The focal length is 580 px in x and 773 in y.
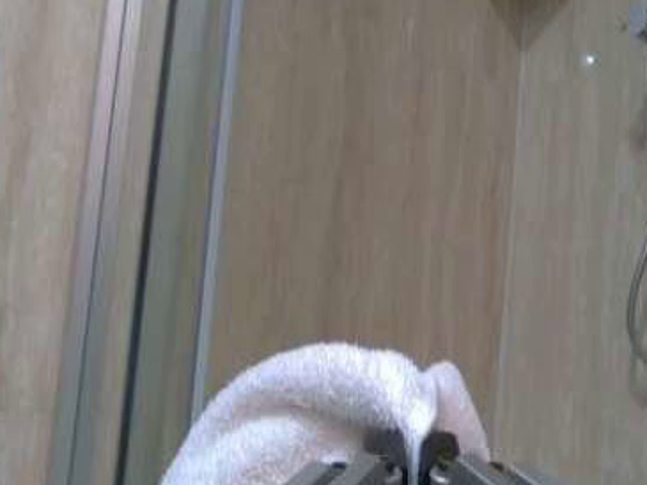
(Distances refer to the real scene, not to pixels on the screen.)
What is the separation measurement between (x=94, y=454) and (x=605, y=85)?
3.445 feet

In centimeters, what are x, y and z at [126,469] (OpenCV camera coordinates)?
(-18.1, 15.9, 55.2)

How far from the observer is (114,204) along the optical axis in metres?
0.909

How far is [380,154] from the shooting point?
45.62 inches

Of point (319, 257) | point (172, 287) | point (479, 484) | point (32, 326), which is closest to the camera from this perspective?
point (479, 484)

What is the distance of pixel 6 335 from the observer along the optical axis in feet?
2.845

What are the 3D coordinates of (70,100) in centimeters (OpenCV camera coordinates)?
(-38.0, -16.2, 91.7)

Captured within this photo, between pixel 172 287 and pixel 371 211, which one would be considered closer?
pixel 172 287

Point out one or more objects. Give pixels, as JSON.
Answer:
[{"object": "towel", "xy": [277, 445]}]

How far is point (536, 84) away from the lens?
1.280m

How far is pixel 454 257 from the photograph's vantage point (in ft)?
4.032

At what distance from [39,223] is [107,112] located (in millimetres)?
158

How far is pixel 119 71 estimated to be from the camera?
92.2 cm

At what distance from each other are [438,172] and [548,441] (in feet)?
1.559

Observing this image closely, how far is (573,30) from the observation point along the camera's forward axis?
1.206 meters

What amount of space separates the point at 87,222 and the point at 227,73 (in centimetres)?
46.6

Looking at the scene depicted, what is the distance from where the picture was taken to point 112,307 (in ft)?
2.984
